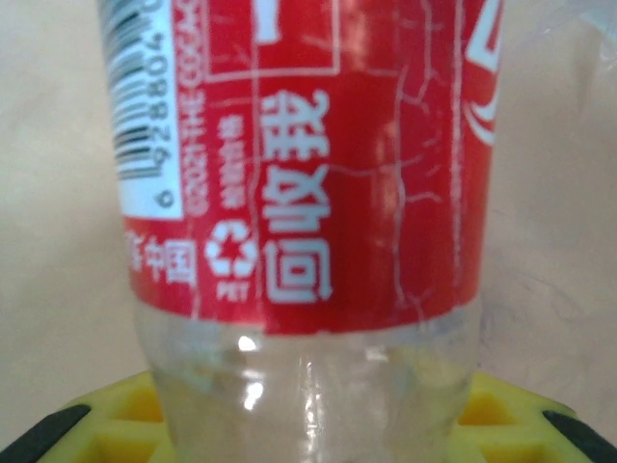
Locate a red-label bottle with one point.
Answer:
(318,193)

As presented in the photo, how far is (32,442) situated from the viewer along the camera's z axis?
0.06 m

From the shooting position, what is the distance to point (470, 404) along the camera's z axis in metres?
0.07

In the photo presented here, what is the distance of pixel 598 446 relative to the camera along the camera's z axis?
5.5cm
